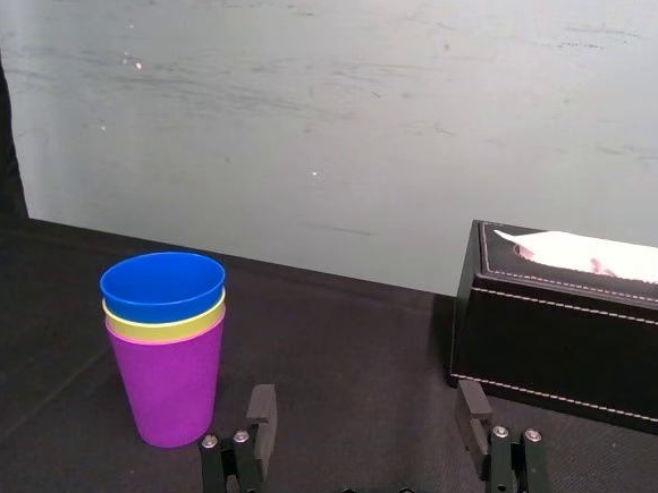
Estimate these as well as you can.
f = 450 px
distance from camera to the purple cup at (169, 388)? Approx. 23.9 cm.
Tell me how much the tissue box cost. I can't tell the tissue box's price from the photo.
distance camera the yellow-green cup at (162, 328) Approx. 22.1 cm.
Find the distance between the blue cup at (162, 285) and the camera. Approx. 27.2 cm.
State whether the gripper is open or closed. It's open.
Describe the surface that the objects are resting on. A black, cloth-like surface.
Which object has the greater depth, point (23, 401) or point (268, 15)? Point (268, 15).
